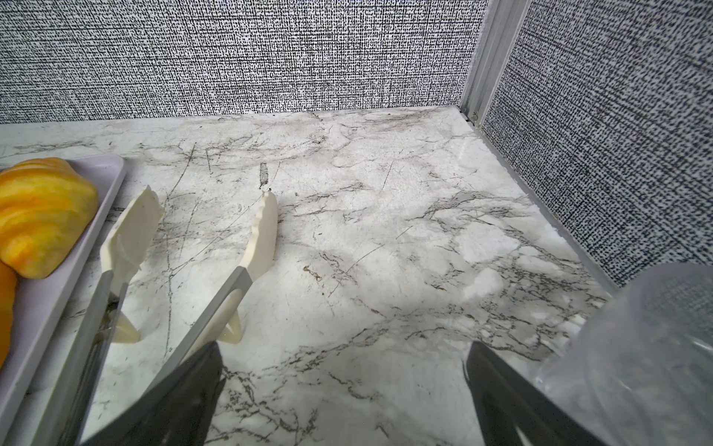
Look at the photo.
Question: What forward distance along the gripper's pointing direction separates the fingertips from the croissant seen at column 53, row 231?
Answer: The forward distance from the fingertips along the gripper's pointing direction to the croissant seen at column 53, row 231 is 11.3 centimeters.

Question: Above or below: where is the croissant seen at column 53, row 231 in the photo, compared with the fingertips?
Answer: The croissant seen at column 53, row 231 appears above the fingertips in the photo.

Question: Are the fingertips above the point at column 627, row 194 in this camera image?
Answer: No.

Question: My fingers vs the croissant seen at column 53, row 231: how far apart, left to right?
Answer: The left/right gap between the gripper fingers and the croissant seen at column 53, row 231 measures 23.3 centimeters left.

